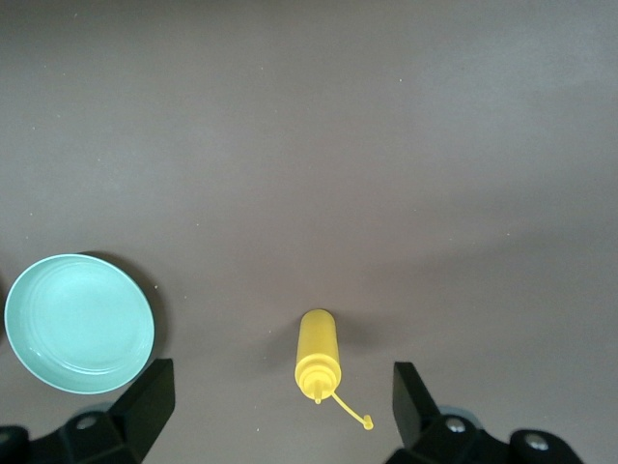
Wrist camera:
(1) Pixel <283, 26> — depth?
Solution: roughly 17.8 inches
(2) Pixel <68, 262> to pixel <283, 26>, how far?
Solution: roughly 16.3 inches
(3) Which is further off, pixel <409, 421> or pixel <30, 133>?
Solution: pixel <30, 133>
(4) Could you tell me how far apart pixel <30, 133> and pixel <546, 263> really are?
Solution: roughly 27.6 inches
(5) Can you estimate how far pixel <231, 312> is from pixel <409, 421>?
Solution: roughly 16.6 inches
